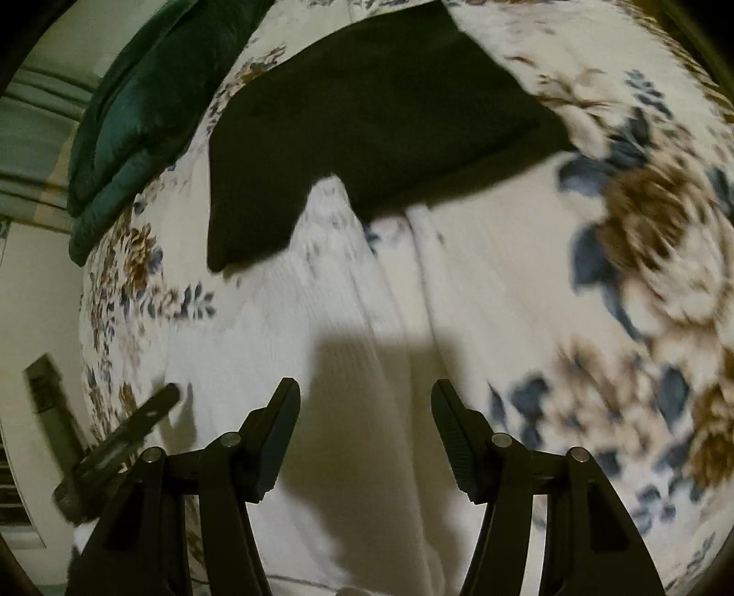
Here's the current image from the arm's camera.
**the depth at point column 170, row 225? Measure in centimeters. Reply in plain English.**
The distance between the lens and point column 170, row 225 is 37.2 cm.

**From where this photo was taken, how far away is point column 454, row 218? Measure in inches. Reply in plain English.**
The z-distance from the camera to point column 454, row 218 is 7.8 in.

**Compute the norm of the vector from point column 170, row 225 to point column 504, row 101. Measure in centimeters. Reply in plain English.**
Straight-line distance, point column 170, row 225 to point column 504, row 101: 48.2 cm.

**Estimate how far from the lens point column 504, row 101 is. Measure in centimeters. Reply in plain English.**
The depth of point column 504, row 101 is 14.4 cm.

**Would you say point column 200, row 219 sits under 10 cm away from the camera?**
No

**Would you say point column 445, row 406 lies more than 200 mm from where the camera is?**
No

